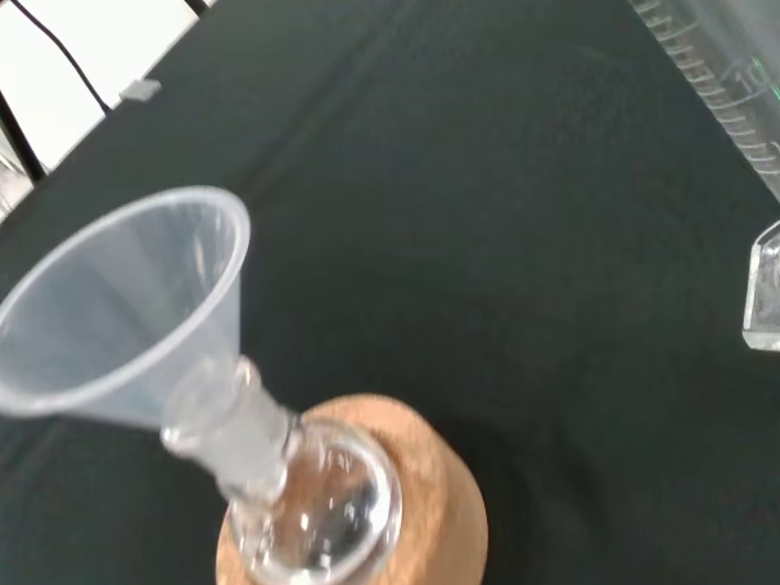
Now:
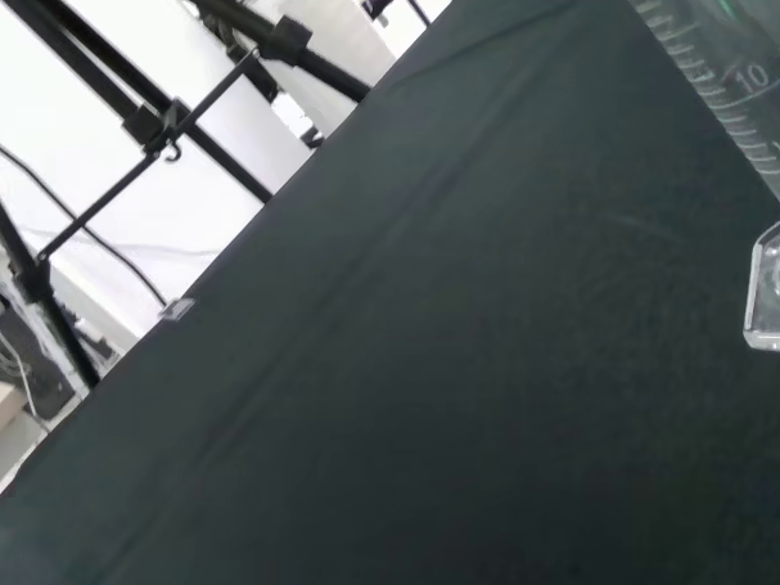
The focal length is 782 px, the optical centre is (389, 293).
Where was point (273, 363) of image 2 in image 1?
[274, 145]
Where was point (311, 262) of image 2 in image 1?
[294, 60]
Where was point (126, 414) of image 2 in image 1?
[115, 180]
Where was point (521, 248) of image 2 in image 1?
[505, 69]
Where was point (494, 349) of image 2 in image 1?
[488, 145]
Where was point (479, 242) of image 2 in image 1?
[467, 59]
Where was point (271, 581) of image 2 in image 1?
[318, 298]
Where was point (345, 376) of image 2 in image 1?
[352, 159]
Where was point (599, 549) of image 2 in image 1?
[575, 270]
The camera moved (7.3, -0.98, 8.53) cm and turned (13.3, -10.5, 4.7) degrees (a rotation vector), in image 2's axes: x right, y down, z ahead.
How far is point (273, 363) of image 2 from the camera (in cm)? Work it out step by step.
In image 1: (274, 145)
Lens distortion: small
With the camera's turn undone = (274, 145) rotated by (-13.3, 10.5, -4.7) degrees = (415, 333)
Disparity in x = 415 − 273 = 142 px
Pixels from centre = 415 − 389 = 26 px
Depth = (focal length × move right − pixels from centre × move ahead) / disparity = (782 × 7.3 − 26 × 8.53) / 142 = (5708.6 − 221.78) / 142 = 5486.82 / 142 = 38.6 cm
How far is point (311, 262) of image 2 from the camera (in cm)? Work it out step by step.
In image 1: (294, 60)
Lens distortion: small
With the camera's turn undone = (294, 60) rotated by (-13.3, 10.5, -4.7) degrees = (429, 252)
Disparity in x = 429 − 311 = 118 px
Pixels from centre = 429 − 389 = 40 px
Depth = (focal length × move right − pixels from centre × move ahead) / disparity = (782 × 7.3 − 40 × 8.53) / 118 = (5708.6 − 341.2) / 118 = 5367.4 / 118 = 45.5 cm
